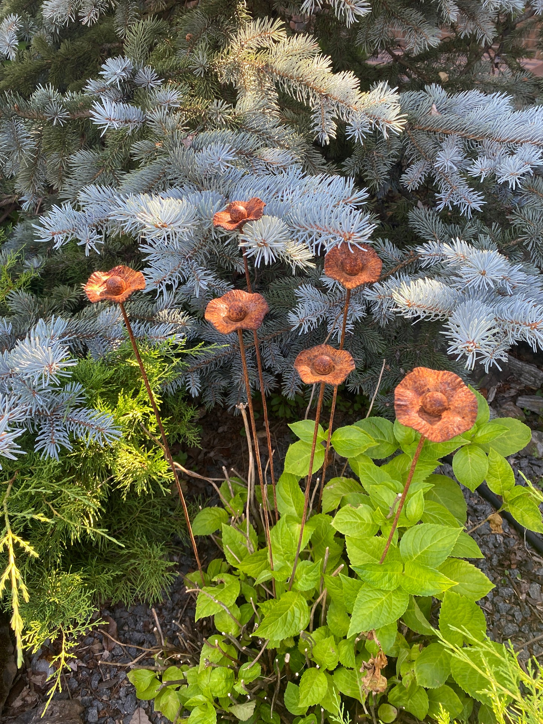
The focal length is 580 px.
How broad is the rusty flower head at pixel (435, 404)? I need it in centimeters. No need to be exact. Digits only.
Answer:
7
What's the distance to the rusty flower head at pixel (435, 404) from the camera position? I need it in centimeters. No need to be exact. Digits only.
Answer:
47
